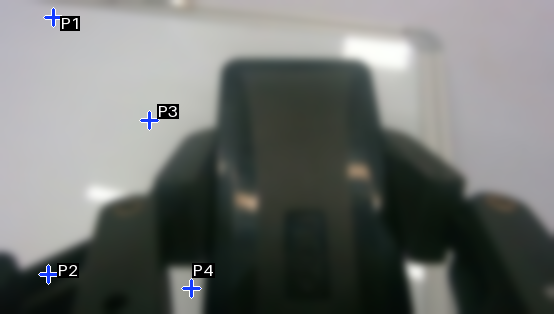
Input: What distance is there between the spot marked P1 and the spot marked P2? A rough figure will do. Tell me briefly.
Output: ~273 mm
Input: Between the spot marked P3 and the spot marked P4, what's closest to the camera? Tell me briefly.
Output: The spot marked P4.
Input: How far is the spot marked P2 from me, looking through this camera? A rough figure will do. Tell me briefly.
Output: 61 mm.
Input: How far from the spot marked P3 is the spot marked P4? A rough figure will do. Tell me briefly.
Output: Approximately 107 mm.
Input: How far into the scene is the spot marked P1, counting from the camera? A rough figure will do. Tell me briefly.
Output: Maybe 248 mm.
